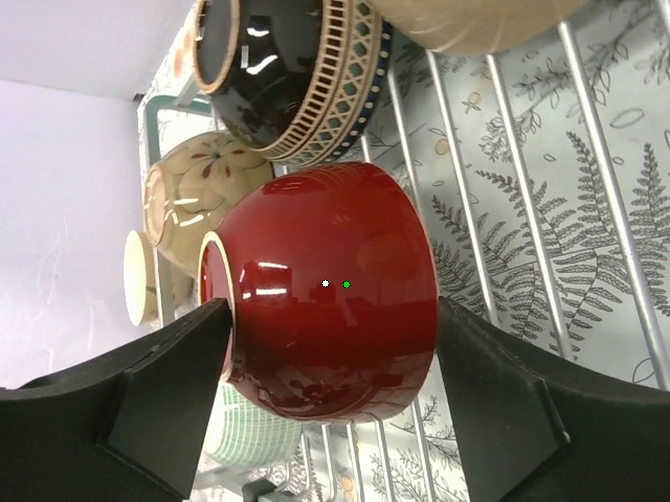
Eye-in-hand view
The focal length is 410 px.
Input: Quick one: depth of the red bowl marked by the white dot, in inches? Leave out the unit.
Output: 5.2
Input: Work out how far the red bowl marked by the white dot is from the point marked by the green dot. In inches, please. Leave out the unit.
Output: 0.3
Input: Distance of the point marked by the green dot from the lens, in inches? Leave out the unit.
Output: 5.2
